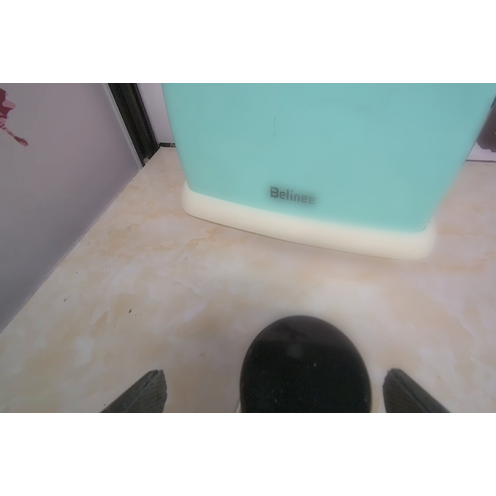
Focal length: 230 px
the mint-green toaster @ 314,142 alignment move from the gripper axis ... 3.2 cm right and 7.8 cm up
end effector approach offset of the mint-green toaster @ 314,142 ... 12.7 cm
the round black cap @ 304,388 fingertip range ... 2.7 cm
